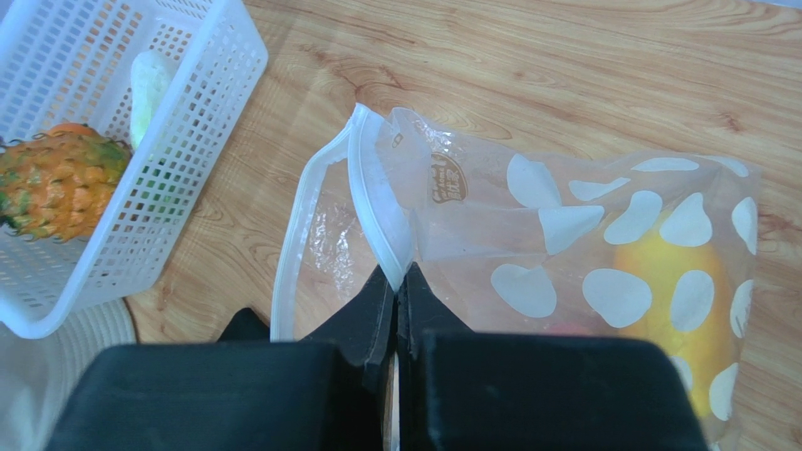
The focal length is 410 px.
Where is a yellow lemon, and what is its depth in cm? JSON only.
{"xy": [683, 324], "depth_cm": 25.1}
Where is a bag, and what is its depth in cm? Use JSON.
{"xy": [564, 245], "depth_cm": 28.8}
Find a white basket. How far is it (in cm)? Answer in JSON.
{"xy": [73, 41], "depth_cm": 43.7}
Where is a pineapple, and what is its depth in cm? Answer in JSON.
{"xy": [62, 168], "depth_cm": 33.1}
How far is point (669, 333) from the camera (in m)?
0.252
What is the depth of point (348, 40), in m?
0.391
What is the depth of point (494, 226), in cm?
30.2
